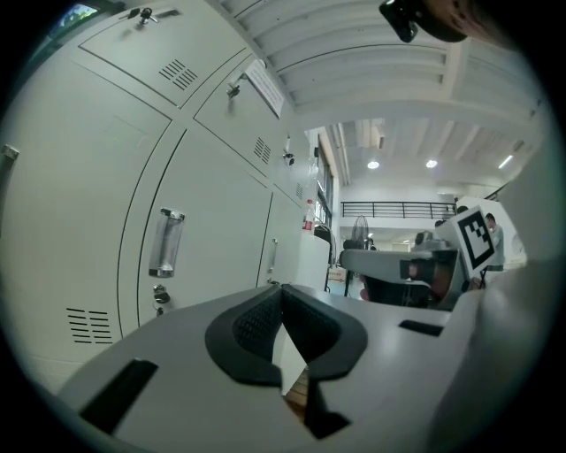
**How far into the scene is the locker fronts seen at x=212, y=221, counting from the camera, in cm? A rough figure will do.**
25 centimetres

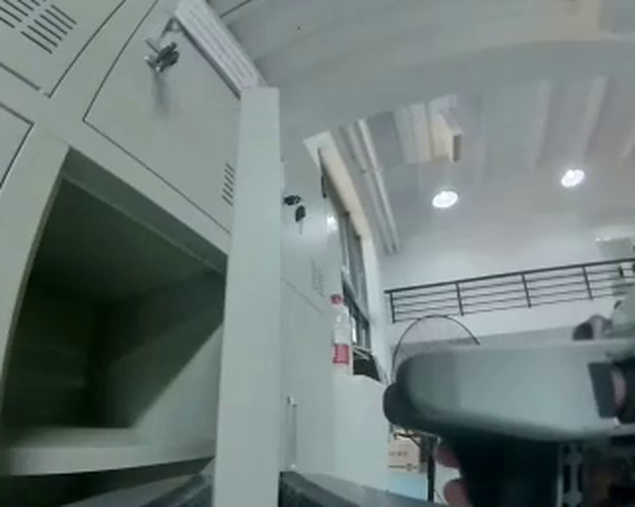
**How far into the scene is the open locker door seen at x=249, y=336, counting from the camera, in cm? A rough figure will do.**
10 centimetres

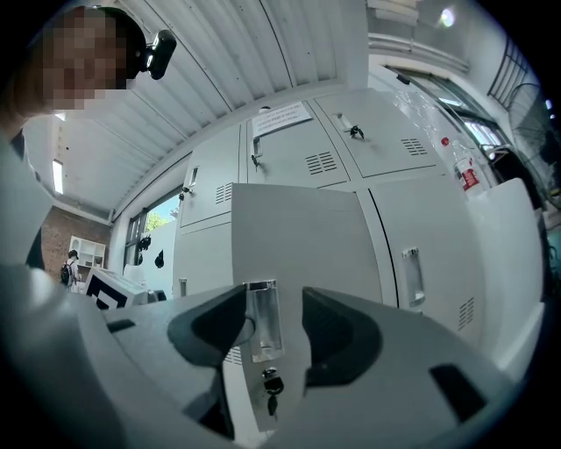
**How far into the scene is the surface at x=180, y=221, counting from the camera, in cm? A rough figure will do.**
43 centimetres

